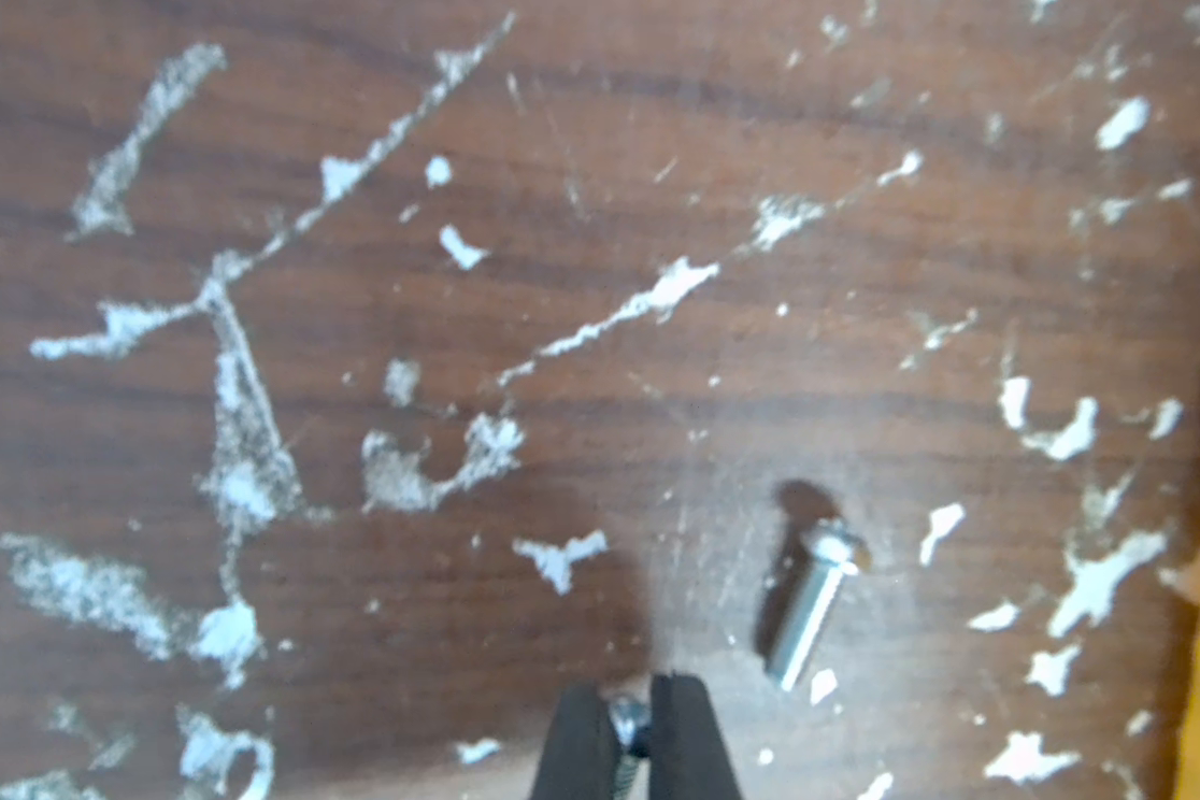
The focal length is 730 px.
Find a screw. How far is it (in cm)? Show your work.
Location: (837, 555)
Edge pixels: (768, 663), (849, 531)
Span in the image = √((849 − 768)² + (663 − 531)²) = 155 px
Actual span ≈ 2.3 cm
Depth = focal length × actual span ÷ span in the image = 730 × 2.3 ÷ 155 = 10.8 cm
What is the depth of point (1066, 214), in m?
0.102
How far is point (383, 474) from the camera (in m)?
0.095
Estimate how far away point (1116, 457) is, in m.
0.110
